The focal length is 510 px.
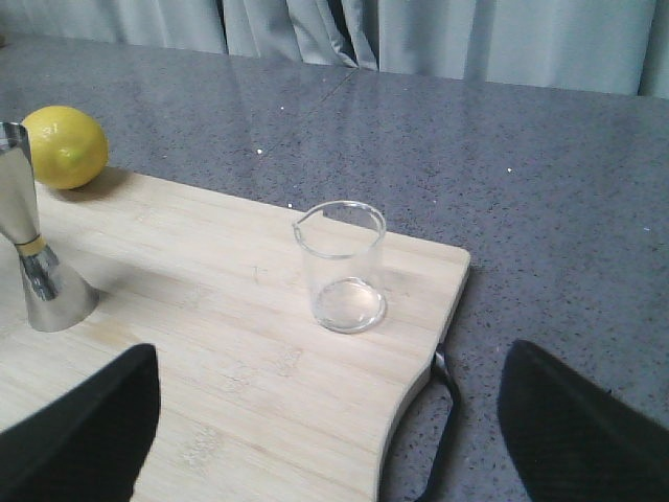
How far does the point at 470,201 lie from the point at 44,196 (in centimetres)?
35.0

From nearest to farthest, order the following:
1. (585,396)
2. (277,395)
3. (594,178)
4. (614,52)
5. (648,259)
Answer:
(585,396) → (277,395) → (648,259) → (594,178) → (614,52)

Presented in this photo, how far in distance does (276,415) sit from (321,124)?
35.8 centimetres

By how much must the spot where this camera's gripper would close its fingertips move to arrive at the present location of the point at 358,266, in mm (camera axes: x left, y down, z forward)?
(-10, -18, 154)

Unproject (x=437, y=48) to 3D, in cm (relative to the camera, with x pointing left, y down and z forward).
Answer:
(-12.0, -23.2, 62.3)

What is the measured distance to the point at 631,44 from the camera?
528 mm

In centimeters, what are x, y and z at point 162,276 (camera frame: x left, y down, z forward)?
(11.7, 2.4, 34.1)

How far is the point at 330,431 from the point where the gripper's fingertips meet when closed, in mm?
141

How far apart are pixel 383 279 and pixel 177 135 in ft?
1.08

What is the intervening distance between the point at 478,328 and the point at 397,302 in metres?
0.05

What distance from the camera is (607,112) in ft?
1.72

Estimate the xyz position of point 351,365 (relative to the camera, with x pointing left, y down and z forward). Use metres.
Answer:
(-0.007, 0.067, 0.274)

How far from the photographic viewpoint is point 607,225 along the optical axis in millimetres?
383

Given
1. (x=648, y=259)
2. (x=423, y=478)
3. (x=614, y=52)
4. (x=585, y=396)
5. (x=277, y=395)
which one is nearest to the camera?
(x=585, y=396)

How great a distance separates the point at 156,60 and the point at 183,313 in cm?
54.0

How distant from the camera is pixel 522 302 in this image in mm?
326

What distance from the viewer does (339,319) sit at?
30.0 cm

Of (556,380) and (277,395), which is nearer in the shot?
(556,380)

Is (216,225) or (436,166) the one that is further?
(436,166)

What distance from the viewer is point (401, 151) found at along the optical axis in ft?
1.61

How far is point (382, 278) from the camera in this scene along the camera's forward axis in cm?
30.9

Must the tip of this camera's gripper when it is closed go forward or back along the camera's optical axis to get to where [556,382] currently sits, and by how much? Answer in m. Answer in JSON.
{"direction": "back", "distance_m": 0.023}

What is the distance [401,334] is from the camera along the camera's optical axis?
0.29 m

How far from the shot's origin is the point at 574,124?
0.51m

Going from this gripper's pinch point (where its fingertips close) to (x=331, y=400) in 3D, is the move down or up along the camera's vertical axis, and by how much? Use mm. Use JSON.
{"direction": "down", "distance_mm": 49}

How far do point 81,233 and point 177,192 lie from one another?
0.254 feet

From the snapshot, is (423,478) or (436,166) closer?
(423,478)
